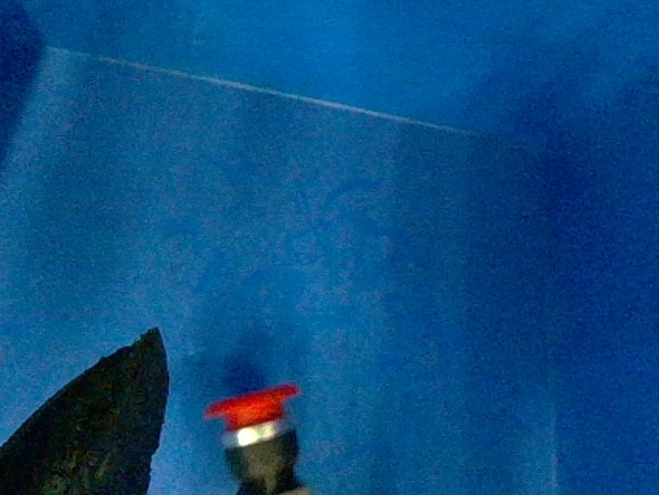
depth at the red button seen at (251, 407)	24.8 centimetres
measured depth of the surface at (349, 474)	28.1 centimetres
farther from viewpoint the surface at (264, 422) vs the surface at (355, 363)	the surface at (355, 363)
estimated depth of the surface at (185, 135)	32.5 centimetres
